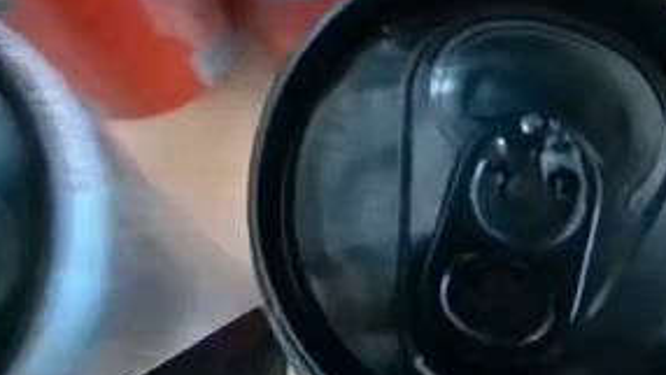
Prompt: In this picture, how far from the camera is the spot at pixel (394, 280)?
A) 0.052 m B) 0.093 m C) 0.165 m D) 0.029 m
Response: B

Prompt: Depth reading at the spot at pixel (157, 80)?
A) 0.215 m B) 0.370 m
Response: A

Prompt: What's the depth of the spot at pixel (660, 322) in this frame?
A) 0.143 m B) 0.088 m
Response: B

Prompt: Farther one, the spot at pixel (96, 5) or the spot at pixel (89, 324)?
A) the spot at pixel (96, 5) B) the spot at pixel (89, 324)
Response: A

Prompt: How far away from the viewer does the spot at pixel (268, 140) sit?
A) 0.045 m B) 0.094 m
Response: B

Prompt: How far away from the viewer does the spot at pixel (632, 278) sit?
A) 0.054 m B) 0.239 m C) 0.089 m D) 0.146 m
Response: C

